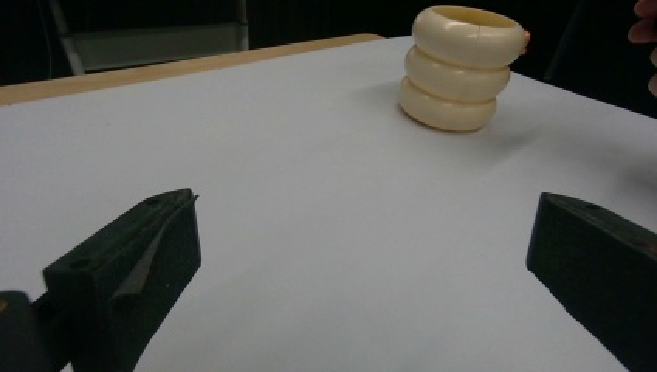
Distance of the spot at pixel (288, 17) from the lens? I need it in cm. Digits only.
193
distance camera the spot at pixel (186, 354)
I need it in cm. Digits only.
15
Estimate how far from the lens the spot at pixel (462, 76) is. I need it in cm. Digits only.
30
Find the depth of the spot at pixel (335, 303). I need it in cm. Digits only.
17
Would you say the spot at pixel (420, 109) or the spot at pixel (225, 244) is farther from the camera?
spot at pixel (420, 109)
